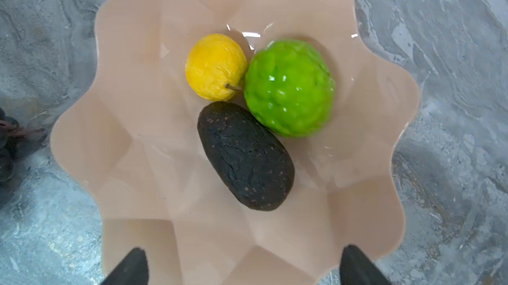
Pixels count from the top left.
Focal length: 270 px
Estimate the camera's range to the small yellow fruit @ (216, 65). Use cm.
20.2 centimeters

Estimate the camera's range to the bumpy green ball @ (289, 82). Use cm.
18.0 centimeters

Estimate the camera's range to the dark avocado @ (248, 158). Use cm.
19.2 centimeters

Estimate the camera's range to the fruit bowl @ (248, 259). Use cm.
19.9 centimeters

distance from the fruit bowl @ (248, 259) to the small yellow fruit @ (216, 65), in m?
0.135 meters

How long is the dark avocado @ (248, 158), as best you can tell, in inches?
3.4 inches

